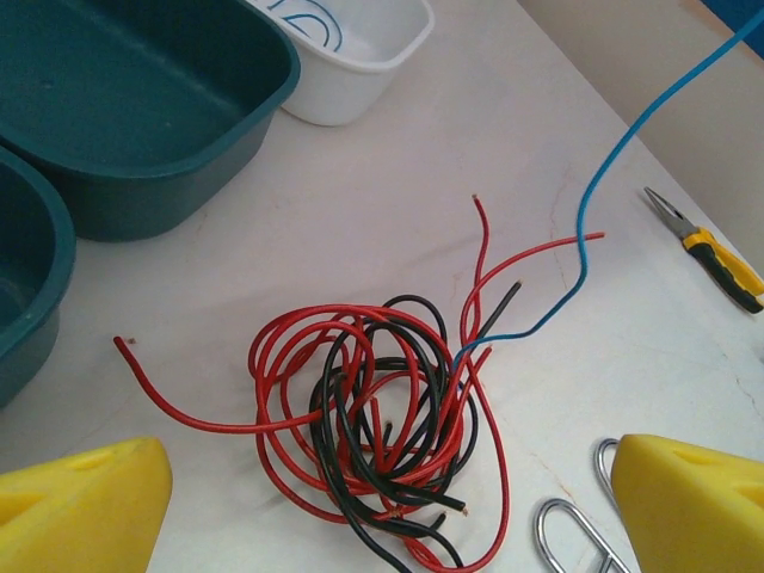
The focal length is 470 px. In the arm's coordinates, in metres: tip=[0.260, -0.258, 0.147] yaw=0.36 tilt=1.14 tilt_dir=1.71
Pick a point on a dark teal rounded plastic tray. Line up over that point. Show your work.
Dark teal rounded plastic tray: pixel (36, 223)
Going straight down, the gripper lands at: (254, 546)
Error right in the picture: about -0.105 m
Error up in the picture: about 0.092 m
Picture right, in the arm's axes = (cos(yaw), sin(yaw)) = (cos(0.36), sin(0.36)) = (0.936, 0.352)
Picture up, in the arm's axes = (-sin(yaw), cos(yaw)) = (-0.352, 0.936)
Move = error right * picture right + error up * picture up = -0.105 * (0.936, 0.352) + 0.092 * (-0.352, 0.936) = (-0.131, 0.049) m
Target = tip + move = (0.260, -0.258) + (-0.131, 0.049) = (0.129, -0.209) m
Length of the move = sqrt((-0.131)^2 + 0.049^2) = 0.140 m
Lined up already (within 0.02 m)? 0.140 >= 0.02, so no
